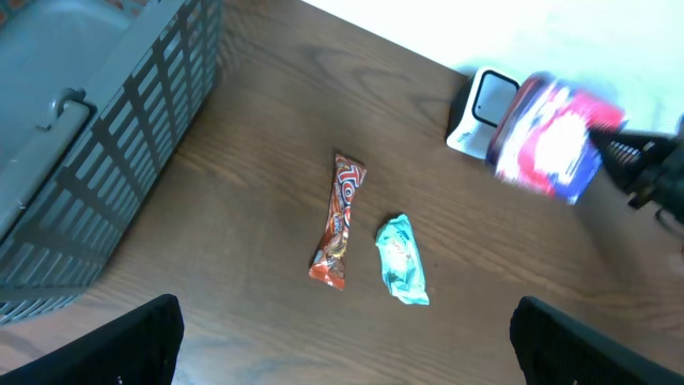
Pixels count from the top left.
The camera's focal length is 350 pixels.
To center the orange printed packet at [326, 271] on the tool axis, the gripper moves 0.023 m to the left and 0.218 m down.
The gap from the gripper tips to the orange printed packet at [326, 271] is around 0.364 m.
